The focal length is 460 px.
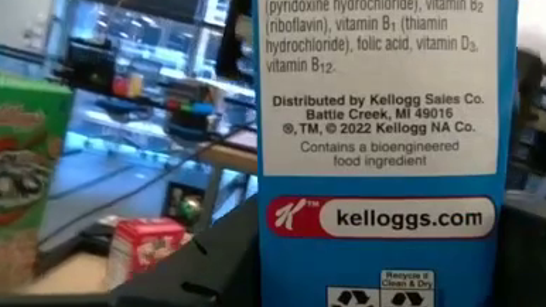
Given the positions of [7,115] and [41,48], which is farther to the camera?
[41,48]

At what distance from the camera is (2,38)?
387.8 cm

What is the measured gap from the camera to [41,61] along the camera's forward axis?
3.93m

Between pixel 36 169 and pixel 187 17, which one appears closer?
pixel 36 169

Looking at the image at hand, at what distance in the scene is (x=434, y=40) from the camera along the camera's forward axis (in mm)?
71

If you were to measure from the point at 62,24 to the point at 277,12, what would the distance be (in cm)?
432.2

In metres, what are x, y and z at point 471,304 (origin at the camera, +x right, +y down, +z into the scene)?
(0.035, 0.026, 0.078)

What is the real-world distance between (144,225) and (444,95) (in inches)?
21.70

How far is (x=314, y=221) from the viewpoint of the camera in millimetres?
78

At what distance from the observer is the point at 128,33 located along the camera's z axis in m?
3.93

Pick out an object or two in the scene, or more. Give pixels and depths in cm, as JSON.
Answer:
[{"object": "narrow printed side panel", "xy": [378, 289], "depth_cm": 7.9}]

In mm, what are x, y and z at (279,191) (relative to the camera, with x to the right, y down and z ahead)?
(1, 6, 78)

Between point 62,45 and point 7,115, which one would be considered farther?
point 62,45

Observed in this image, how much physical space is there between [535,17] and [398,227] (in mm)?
3264

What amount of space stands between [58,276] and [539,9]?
3.08 m

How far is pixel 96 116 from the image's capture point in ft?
13.69

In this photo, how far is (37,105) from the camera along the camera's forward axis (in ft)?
0.76

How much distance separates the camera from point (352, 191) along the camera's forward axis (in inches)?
3.02
